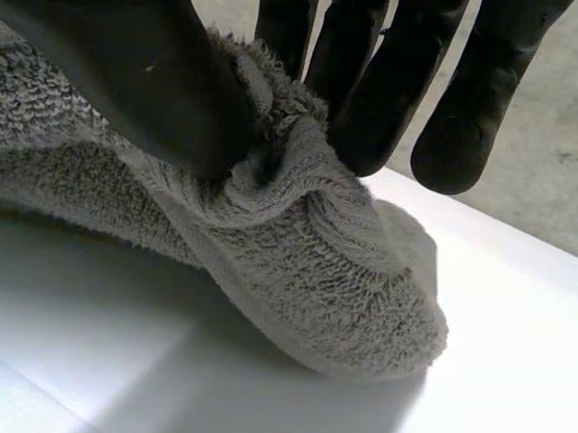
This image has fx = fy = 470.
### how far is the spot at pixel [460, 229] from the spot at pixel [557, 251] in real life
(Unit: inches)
5.8in

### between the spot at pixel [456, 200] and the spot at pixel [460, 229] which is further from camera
The spot at pixel [456, 200]

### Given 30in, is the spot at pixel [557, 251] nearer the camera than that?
Yes

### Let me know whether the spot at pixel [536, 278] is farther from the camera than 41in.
No

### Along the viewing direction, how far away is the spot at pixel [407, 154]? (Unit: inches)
24.7in

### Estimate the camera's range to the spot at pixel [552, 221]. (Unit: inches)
23.1in

